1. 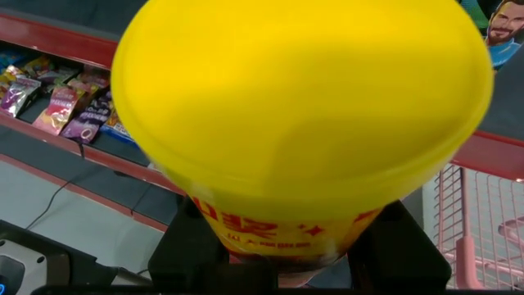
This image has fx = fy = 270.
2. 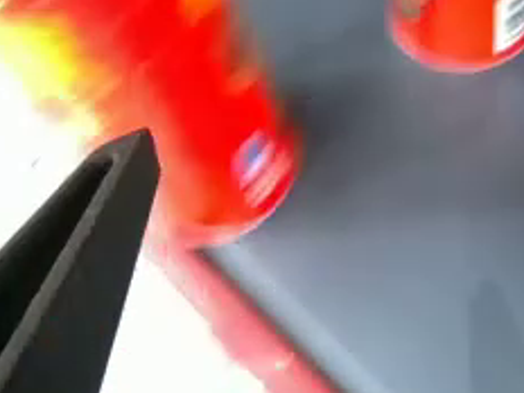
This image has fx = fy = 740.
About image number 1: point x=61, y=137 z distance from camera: 31.4 inches
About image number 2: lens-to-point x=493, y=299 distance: 10.0 inches
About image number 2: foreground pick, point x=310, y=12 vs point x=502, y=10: Point x=502, y=10
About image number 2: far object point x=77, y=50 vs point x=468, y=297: Point x=468, y=297
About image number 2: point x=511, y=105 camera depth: 11.2 inches
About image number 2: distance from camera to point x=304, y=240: 11.1 inches
